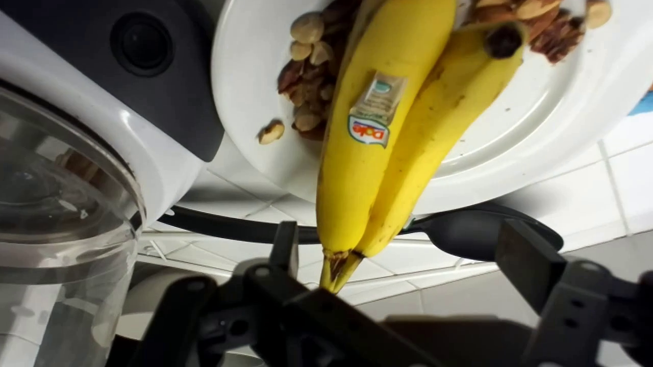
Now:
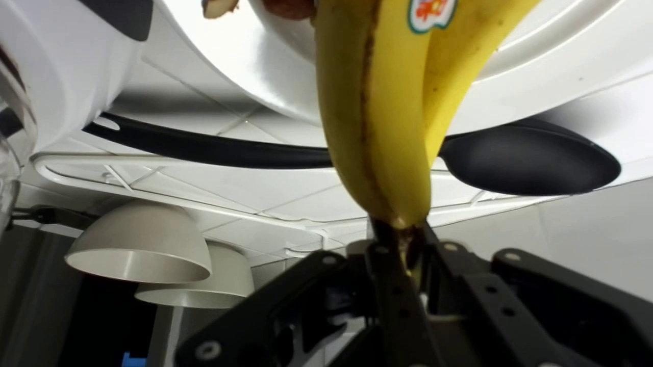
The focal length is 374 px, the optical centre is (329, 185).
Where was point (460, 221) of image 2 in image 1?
[450, 282]
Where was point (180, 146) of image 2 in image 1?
[223, 226]
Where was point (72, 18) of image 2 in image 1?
[182, 154]
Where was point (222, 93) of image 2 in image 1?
[258, 188]
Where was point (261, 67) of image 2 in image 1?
[292, 173]
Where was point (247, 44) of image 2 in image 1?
[284, 160]
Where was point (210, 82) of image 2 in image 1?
[251, 181]
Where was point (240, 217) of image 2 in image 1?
hidden
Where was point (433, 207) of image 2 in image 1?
[423, 271]
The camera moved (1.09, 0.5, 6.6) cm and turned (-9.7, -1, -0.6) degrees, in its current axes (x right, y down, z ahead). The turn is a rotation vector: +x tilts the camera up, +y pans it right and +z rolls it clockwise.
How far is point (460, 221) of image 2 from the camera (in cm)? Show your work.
Same point in image 1: (450, 282)
Lens distortion: small
With the camera's turn undone = (450, 282) rotated by (9.7, 1, 0.6) degrees = (453, 218)
Parallax in x = 453 − 460 = -7 px, too small to triangulate
Depth ≈ 39.0 cm
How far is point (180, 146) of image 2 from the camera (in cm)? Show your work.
Same point in image 1: (223, 226)
Lens distortion: small
With the camera's turn undone = (223, 226) rotated by (9.7, 1, 0.6) degrees = (230, 161)
Parallax in x = 230 − 180 = 50 px
Pixels from centre = 230 − 329 = -99 px
Depth = (focal length × move right − pixels from centre × move ahead) / parallax = (374 × 1.09 − (-99) × 6.6) / 50 = (407.66 − (-653.4)) / 50 = 1061.06 / 50 = 21.2 cm
